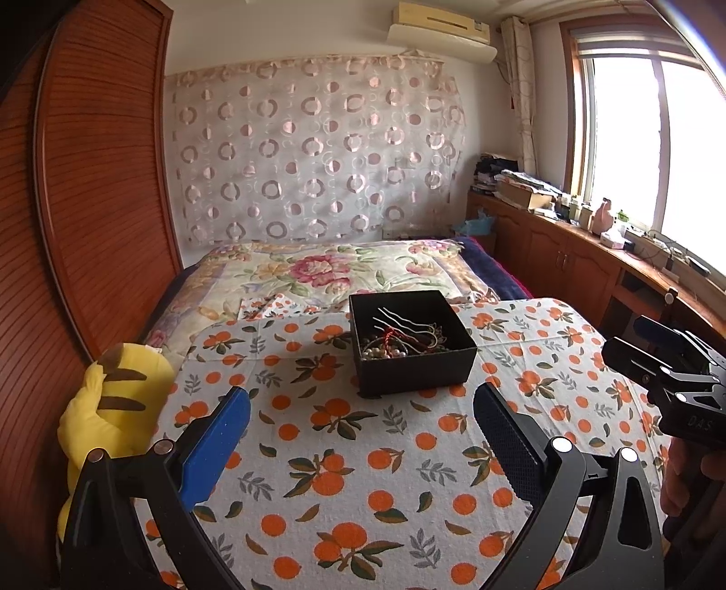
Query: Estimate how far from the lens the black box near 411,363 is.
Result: about 27.4 centimeters
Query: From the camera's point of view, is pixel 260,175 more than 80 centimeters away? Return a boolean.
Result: true
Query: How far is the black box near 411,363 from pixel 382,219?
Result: about 204.3 centimeters
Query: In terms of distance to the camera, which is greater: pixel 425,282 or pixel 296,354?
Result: pixel 425,282
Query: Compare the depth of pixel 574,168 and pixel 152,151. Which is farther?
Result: pixel 574,168
